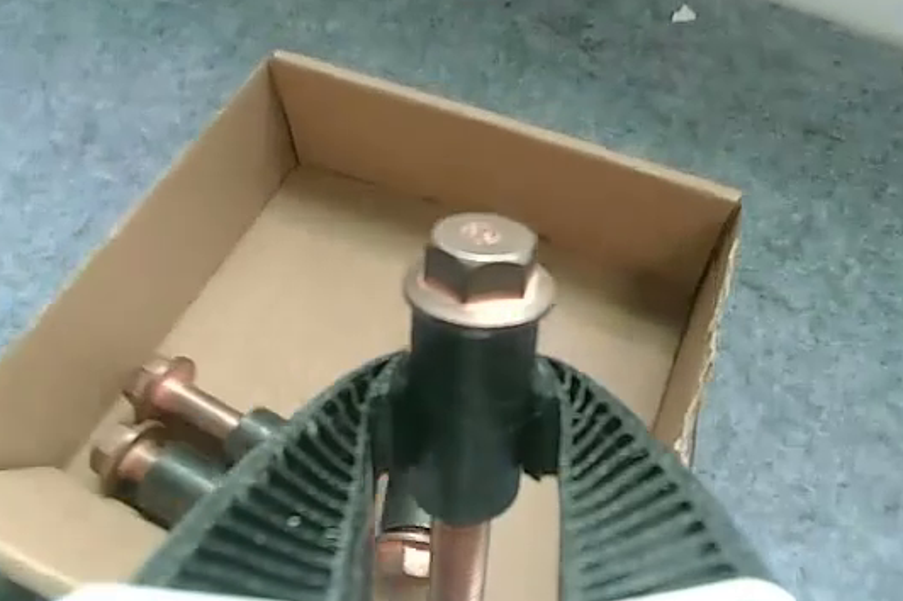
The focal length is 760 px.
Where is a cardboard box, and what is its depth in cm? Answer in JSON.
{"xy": [262, 260], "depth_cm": 25.3}
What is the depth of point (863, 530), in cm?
21.3
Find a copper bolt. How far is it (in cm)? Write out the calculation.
Position in the image: (163, 391)
Edge pixels: (132, 380), (230, 406)
Span in pixels = √((230 - 132)² + (406 - 380)²) = 101 px
Real span ≈ 2.8 cm
Depth = focal length · real span / span in pixels = 760 · 2.8 / 101 = 21.1 cm
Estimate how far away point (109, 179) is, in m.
0.28
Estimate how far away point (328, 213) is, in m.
0.27
